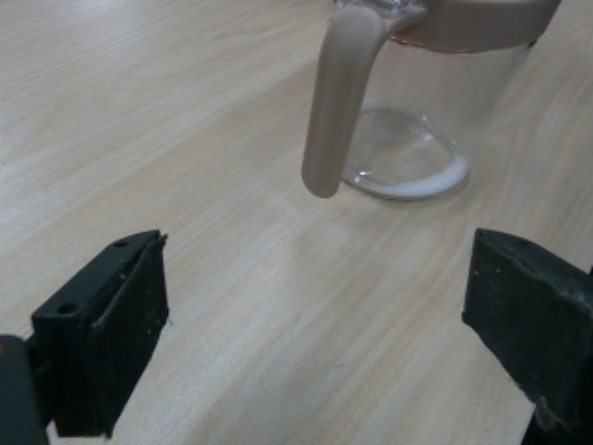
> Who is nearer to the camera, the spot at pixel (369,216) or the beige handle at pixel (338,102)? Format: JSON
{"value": "beige handle at pixel (338,102)"}
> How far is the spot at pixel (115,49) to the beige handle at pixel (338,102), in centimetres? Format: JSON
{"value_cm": 20.6}
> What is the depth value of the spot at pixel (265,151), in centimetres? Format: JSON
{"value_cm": 21.4}
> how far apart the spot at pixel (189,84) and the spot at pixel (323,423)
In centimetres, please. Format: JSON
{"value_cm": 20.6}
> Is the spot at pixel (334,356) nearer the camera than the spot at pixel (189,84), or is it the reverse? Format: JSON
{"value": "spot at pixel (334,356)"}
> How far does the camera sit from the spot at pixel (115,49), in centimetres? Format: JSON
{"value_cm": 26.7}
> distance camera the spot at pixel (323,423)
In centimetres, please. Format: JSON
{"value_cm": 13.2}
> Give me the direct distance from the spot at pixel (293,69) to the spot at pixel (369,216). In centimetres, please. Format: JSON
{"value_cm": 13.1}
